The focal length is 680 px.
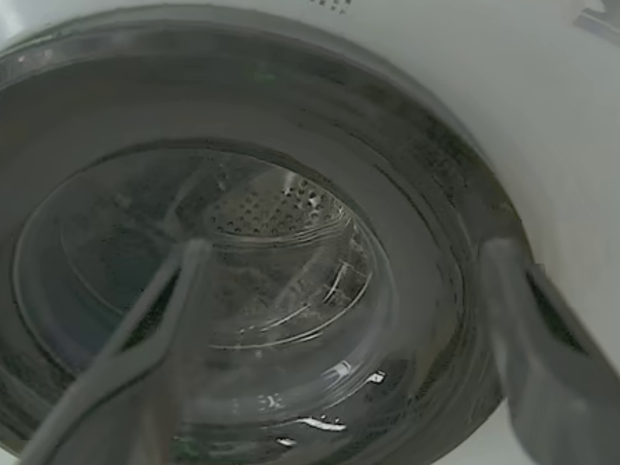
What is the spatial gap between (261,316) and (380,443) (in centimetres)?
15.7

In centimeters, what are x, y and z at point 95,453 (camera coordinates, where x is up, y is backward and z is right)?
(-2.4, -7.6, -2.4)

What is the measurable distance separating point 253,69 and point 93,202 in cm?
19.4

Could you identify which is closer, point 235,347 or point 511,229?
point 511,229

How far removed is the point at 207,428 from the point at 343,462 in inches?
5.18

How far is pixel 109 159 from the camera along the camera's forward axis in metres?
0.462

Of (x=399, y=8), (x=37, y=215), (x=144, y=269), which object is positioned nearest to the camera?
(x=399, y=8)

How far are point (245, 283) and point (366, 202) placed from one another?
18.5cm

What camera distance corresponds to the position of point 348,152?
0.435m

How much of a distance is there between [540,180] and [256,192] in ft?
0.717

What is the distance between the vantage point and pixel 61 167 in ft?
1.509

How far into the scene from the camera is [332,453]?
630 millimetres

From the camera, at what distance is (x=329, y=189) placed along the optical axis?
46.5 cm

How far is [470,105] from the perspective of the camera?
45.0cm

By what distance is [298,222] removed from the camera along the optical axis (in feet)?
1.887

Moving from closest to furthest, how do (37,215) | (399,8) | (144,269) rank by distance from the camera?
(399,8) < (37,215) < (144,269)

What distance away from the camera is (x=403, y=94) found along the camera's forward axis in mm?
399

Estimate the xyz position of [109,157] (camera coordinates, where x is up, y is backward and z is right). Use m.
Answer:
(0.050, -0.458, -0.133)

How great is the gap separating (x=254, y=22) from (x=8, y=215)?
0.225 metres

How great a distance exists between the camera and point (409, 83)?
41.6 cm

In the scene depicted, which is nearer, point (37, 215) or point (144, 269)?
point (37, 215)

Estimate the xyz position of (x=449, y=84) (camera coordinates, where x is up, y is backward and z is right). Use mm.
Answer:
(96, -442, 90)

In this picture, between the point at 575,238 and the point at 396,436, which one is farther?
the point at 396,436
